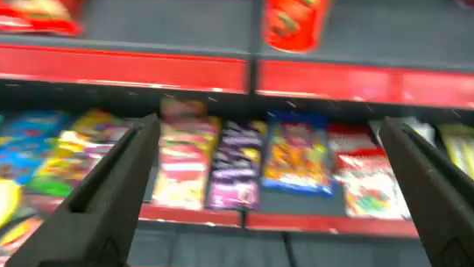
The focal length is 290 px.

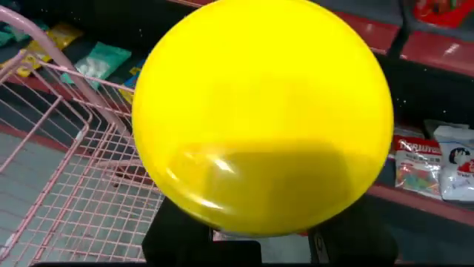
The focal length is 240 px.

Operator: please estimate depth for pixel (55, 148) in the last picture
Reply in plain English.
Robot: Close to 119.4 centimeters.
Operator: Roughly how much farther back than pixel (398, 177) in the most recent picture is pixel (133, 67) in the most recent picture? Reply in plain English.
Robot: 15.5 centimeters farther.
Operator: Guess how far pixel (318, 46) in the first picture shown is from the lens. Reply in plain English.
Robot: Estimated at 33.3 centimeters.
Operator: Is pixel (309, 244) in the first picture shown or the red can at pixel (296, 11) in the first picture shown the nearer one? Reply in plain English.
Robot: Should be the red can at pixel (296, 11) in the first picture shown.
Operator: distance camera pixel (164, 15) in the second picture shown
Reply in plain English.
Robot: Around 75.9 centimeters.
